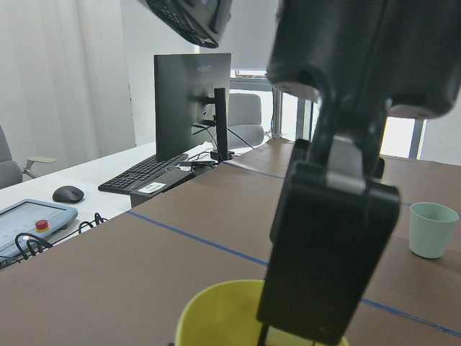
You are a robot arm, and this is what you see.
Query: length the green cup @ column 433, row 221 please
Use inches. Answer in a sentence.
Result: The longest visible dimension of the green cup @ column 433, row 221 is 3.9 inches.
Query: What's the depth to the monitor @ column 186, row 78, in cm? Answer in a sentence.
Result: The distance from the camera to the monitor @ column 186, row 78 is 106.6 centimetres.
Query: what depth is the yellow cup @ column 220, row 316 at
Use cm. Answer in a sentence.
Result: Along the camera's viewing axis, the yellow cup @ column 220, row 316 is 17.3 centimetres out.
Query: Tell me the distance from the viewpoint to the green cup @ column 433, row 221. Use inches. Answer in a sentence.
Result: In camera coordinates, the green cup @ column 433, row 221 has a depth of 23.0 inches.
